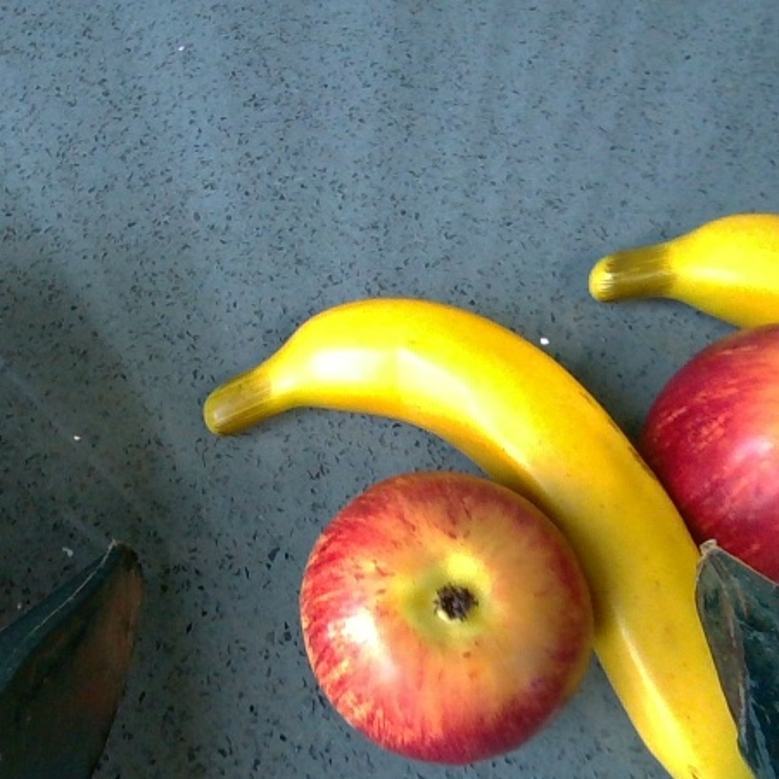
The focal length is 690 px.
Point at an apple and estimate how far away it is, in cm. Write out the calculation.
Position in the image: (446, 596)
Edge pixels: (339, 511), (547, 719)
Apparent size = sqrt((547 - 339)**2 + (719 - 511)**2) = 294 px
Real size ~ 6.6 cm
Distance from the camera = focal length * real size / apparent size = 690 * 6.6 / 294 = 15.5 cm
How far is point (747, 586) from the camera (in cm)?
8.9
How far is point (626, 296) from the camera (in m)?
0.248
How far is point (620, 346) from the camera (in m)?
0.254
